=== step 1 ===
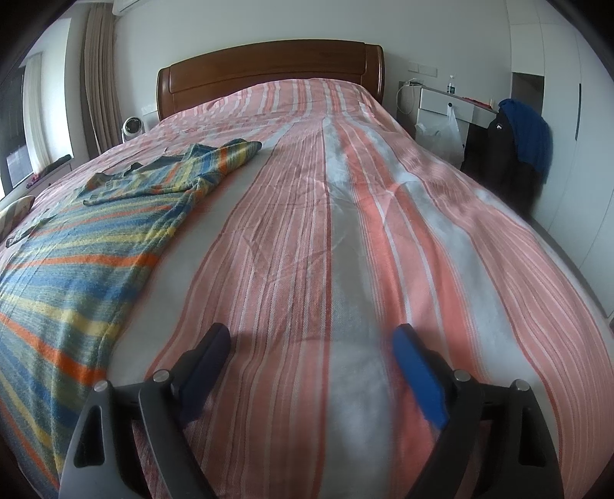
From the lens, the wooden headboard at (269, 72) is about 49.5 inches away.
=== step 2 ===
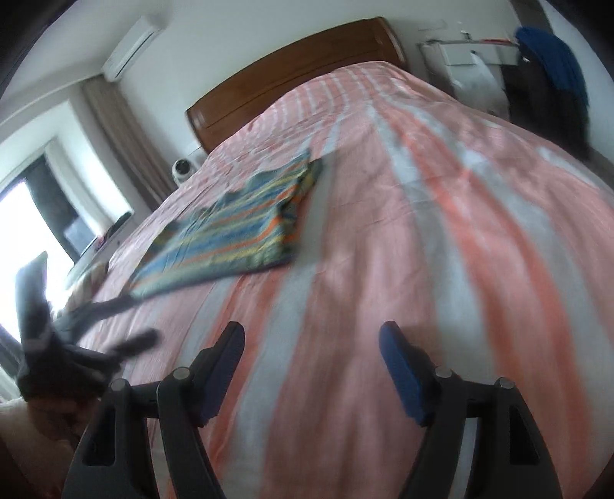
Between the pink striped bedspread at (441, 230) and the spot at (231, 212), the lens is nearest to the pink striped bedspread at (441, 230).
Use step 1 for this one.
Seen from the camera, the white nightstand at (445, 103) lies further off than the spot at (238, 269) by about 37.1 inches.
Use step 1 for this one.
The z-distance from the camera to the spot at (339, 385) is 3.3 inches.
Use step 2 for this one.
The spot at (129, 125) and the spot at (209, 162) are 57.8 inches apart.
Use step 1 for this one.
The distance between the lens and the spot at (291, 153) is 12.5 inches.
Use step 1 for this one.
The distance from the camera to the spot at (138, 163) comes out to 14.4 inches.
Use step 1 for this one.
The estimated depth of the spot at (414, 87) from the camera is 44.9 inches.
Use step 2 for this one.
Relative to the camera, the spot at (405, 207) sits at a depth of 7.8 inches.
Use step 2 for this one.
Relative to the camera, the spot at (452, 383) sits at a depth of 2.5 inches.
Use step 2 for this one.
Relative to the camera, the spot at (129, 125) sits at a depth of 64.7 inches.
